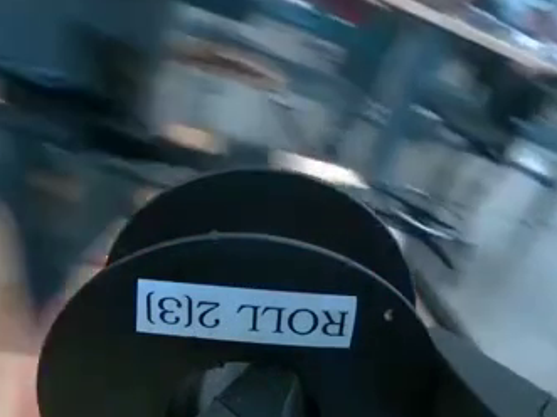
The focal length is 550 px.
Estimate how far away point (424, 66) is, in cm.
267.6
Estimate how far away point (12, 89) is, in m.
0.201
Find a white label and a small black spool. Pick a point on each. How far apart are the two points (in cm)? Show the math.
White label: at (184, 310), depth: about 8.7 cm
Small black spool: at (266, 202), depth: about 10.5 cm
Difference in the image plane: about 2.2 cm
Depth difference = 10.5 - 8.7 = 1.8 cm
Straight-line distance = sqrt(difference in the image plane^2 + depth difference^2) = sqrt(2.2^2 + 1.8^2) = 2.8 cm
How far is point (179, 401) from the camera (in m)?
0.093
